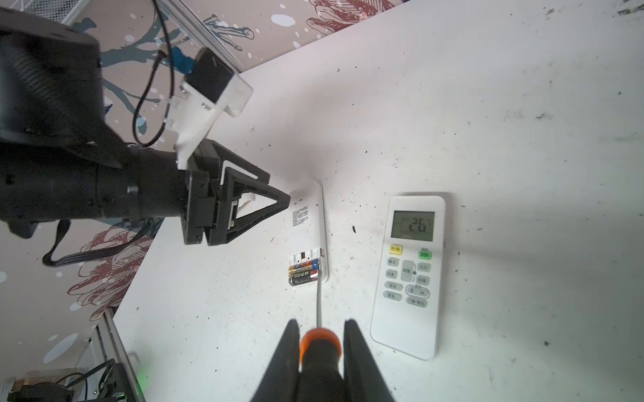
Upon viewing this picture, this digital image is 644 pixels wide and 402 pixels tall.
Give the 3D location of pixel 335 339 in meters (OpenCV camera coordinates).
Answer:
(0.005, 0.046, 0.082)

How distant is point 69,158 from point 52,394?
36.5 cm

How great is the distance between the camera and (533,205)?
0.614 ft

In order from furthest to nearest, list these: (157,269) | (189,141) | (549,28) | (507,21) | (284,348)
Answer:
(157,269) > (507,21) > (549,28) > (189,141) > (284,348)

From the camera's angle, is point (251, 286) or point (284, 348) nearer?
point (284, 348)

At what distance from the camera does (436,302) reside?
7.33 inches

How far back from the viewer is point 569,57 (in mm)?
214

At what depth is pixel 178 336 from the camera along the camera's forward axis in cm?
38.5

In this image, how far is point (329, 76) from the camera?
0.43m

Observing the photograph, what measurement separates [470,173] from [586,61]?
13.1cm

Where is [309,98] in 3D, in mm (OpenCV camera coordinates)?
(-24, -182, 438)

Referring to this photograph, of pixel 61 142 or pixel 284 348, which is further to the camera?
pixel 61 142

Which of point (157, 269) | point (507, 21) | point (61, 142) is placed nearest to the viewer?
point (61, 142)

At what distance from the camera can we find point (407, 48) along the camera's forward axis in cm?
33.9

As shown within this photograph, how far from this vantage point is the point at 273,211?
25.1 centimetres

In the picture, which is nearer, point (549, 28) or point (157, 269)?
point (549, 28)

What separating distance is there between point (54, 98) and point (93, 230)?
596 mm

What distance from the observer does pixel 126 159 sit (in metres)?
0.19

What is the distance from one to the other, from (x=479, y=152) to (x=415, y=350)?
0.590ft

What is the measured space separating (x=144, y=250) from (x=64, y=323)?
204 mm

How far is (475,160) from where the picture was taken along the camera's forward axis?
0.742 feet

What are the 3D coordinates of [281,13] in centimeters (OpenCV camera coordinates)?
(-9.4, -41.2, 53.7)

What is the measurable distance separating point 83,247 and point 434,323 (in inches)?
29.72
